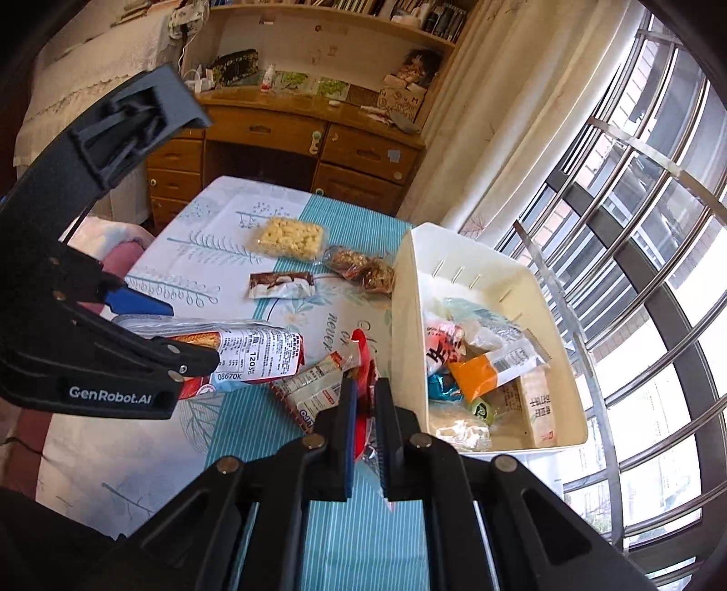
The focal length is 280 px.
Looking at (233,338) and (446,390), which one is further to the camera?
(446,390)

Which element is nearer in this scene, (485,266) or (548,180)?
(485,266)

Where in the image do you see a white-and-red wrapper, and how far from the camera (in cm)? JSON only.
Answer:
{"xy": [439, 348], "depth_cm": 28.7}

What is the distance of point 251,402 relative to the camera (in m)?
0.246

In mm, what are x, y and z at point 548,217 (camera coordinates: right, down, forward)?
(464, -241, 558)

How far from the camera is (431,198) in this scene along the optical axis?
0.575 metres

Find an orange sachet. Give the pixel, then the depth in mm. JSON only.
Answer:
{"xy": [477, 376], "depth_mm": 265}

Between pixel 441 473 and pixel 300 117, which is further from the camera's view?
pixel 300 117

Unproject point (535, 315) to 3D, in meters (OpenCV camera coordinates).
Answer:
(0.278, 0.003, 0.390)

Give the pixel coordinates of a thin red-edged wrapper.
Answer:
(362, 378)

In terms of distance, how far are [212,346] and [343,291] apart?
0.239m

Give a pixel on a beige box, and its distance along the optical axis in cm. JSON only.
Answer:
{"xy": [537, 408], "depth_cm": 27.0}

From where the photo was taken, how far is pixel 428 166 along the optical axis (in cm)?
77.1

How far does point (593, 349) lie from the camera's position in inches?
14.80

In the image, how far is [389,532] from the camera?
20.2 centimetres

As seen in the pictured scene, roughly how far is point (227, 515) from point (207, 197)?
518mm

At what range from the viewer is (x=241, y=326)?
17.5 cm

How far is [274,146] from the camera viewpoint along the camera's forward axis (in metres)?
0.858

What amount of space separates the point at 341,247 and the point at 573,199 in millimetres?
562

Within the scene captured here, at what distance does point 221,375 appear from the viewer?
158 mm

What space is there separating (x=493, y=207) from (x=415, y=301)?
1.172 ft
